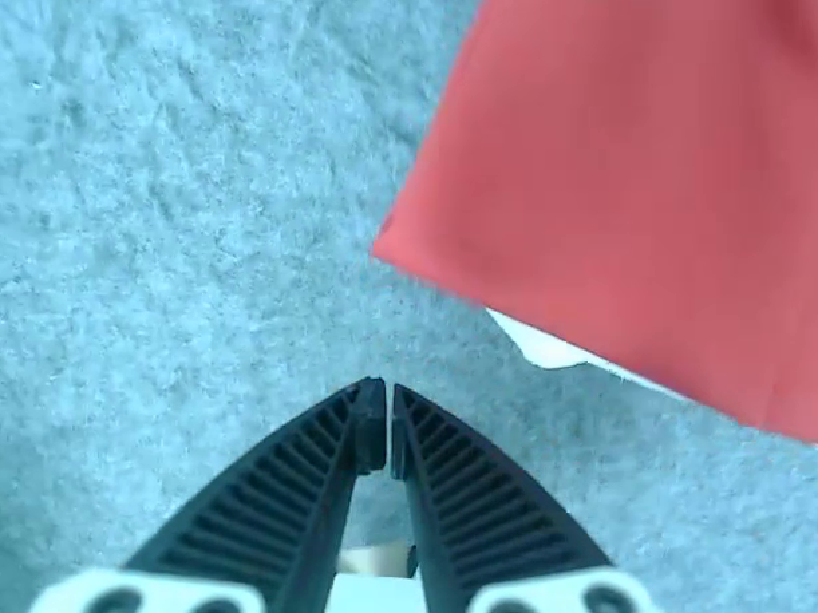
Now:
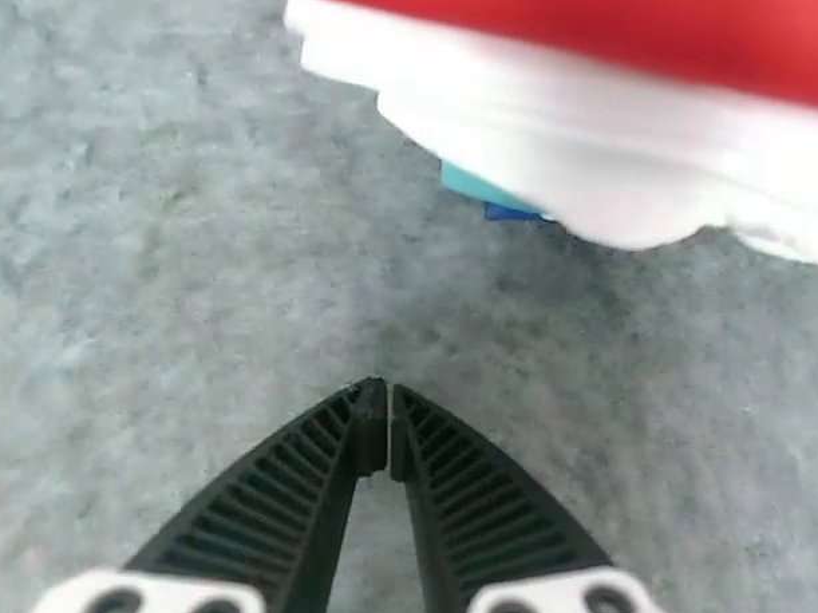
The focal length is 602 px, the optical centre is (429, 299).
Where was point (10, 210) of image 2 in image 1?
[214, 238]
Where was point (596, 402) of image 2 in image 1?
[537, 380]
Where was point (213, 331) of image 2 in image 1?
[331, 319]
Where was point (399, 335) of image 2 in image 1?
[435, 333]
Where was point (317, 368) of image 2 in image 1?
[388, 345]
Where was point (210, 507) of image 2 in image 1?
on the gripper
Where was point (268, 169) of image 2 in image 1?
[368, 231]
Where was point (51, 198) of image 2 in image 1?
[239, 234]
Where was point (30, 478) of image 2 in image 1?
[231, 382]
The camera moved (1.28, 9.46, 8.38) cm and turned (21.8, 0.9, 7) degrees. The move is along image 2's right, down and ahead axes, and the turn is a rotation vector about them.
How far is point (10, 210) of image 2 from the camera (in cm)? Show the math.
Same point in image 1: (214, 238)
Lens distortion: small
Without the rotation = (214, 238) rotated by (-21.8, -0.9, -7) degrees = (202, 501)
Disparity in y = 501 − 210 = 291 px
Pixels from centre = 501 − 299 = 202 px
Depth = (focal length × move down − pixels from centre × move ahead) / disparity = (602 × 9.46 − 202 × 8.38) / 291 = (5694.92 − 1692.76) / 291 = 4002.16 / 291 = 13.8 cm
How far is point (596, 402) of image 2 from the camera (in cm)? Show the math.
Same point in image 1: (537, 380)
Lens distortion: small
Without the rotation = (537, 380) rotated by (-21.8, -0.9, -7) degrees = (566, 622)
Disparity in y = 622 − 402 = 220 px
Pixels from centre = 622 − 299 = 323 px
Depth = (focal length × move down − pixels from centre × move ahead) / disparity = (602 × 9.46 − 323 × 8.38) / 220 = (5694.92 − 2706.74) / 220 = 2988.18 / 220 = 13.6 cm
